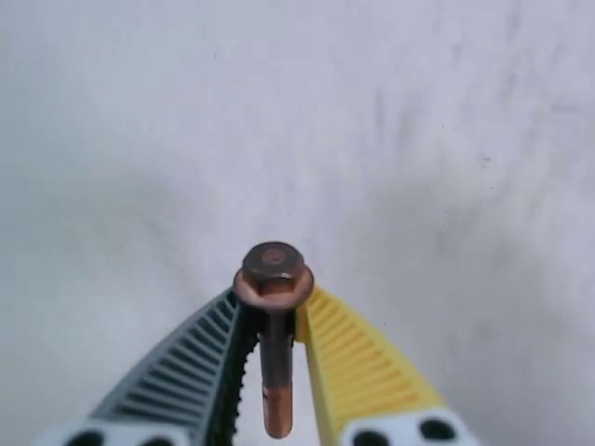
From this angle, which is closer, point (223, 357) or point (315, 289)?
point (223, 357)

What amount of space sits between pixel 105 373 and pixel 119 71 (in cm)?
15.0

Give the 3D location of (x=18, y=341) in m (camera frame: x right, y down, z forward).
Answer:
(-0.143, 0.060, 0.215)

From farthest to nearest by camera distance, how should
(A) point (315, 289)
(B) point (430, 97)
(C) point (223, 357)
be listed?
(B) point (430, 97) → (A) point (315, 289) → (C) point (223, 357)

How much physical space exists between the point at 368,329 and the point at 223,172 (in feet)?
0.405

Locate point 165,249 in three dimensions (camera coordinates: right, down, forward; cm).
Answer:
(-6.6, 1.2, 20.7)

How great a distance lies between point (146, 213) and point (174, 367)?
0.129 meters

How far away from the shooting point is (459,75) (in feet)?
0.630

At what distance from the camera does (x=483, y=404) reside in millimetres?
207

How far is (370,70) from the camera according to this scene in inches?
7.62

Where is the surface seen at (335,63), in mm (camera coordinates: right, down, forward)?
(17, -74, 194)

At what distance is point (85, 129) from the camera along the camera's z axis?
0.666 feet

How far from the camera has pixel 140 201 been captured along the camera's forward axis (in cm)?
20.5

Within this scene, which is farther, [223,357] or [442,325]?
[442,325]

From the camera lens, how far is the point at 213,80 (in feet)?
0.647

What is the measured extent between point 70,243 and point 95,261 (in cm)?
1.5

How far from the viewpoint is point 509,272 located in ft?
0.658

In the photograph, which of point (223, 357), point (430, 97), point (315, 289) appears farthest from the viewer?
point (430, 97)

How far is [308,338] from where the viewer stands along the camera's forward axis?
108 millimetres

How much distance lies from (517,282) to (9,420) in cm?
26.8

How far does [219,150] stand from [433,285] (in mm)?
122

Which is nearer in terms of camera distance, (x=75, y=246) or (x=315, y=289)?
(x=315, y=289)

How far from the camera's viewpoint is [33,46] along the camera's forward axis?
199mm
